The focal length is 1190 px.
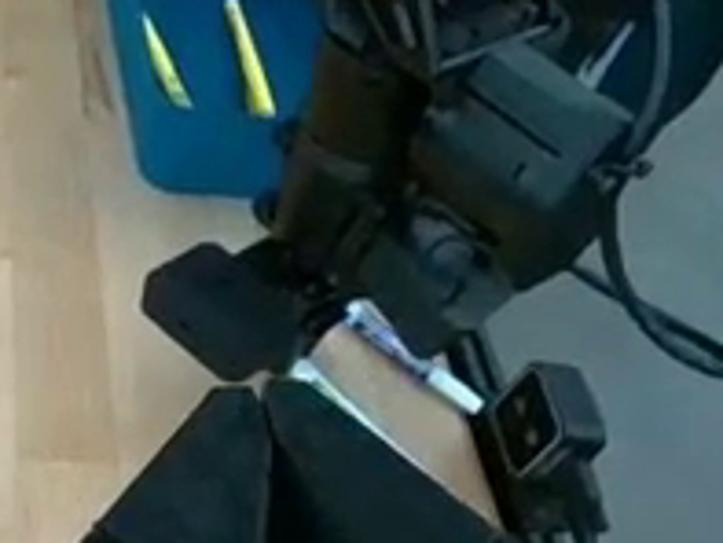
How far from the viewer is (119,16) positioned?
2.404 feet

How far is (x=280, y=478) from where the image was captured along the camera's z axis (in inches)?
3.39

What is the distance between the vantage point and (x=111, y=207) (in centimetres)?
64.2

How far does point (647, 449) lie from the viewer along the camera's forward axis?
6.189 ft

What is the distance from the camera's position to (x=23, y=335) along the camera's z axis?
1.837 feet

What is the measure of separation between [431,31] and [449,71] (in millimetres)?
18

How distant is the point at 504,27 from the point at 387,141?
0.211 ft

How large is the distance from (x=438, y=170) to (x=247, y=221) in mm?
234

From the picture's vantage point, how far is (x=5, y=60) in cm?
69.5

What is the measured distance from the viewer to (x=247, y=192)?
0.68 m

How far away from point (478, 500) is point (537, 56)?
234mm

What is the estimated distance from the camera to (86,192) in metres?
0.64

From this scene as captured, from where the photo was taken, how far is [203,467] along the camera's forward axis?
85mm

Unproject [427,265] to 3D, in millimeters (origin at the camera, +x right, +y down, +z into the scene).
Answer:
(24, -3, 502)

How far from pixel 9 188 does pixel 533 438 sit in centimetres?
29.8

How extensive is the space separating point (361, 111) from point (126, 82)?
0.886 feet

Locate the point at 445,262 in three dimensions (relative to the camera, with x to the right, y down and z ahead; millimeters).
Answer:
(31, -4, 502)

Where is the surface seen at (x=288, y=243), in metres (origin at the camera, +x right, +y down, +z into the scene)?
(-0.035, -0.012, 0.531)
